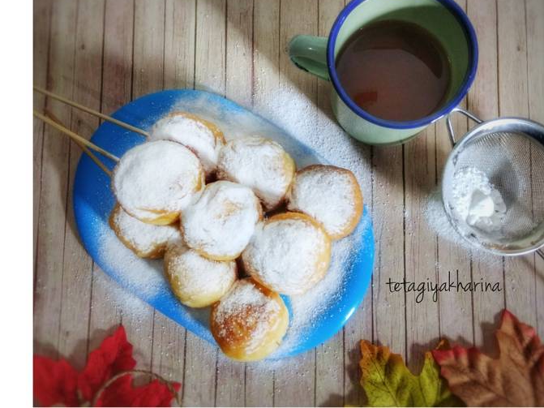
Let me know the depth of the metal sieve.
(A) 97.9 cm (B) 9.6 cm (C) 45.1 cm (D) 20.8 cm

(C) 45.1 cm

Find the depth of the blue plate.
(A) 43.6 cm (B) 21.2 cm

(A) 43.6 cm

Need depth of the donut at x=157, y=181 from the camera.
(A) 39.0 cm (B) 26.7 cm (C) 83.6 cm (D) 57.1 cm

(A) 39.0 cm

What's the as-the-crow-flies distance from the blue plate at x=152, y=272 to the donut at x=157, y=181?
(A) 4.5 cm (B) 7.6 cm

(B) 7.6 cm

Find the depth of the spot at pixel x=515, y=68.
(A) 79.4 cm (B) 47.4 cm (C) 28.3 cm

(B) 47.4 cm

what depth is the wooden stick at x=91, y=111 at
(A) 99.2 cm (B) 65.8 cm (C) 43.7 cm

(C) 43.7 cm

Depth estimate for the ceramic mug, please.
(A) 39.9 cm (B) 20.3 cm (C) 10.4 cm

(A) 39.9 cm

Determine the distance from the wooden stick at x=91, y=111 to the metal sieve at x=516, y=182.
(A) 65.4 cm (B) 28.9 cm (C) 43.5 cm (D) 19.2 cm

(B) 28.9 cm

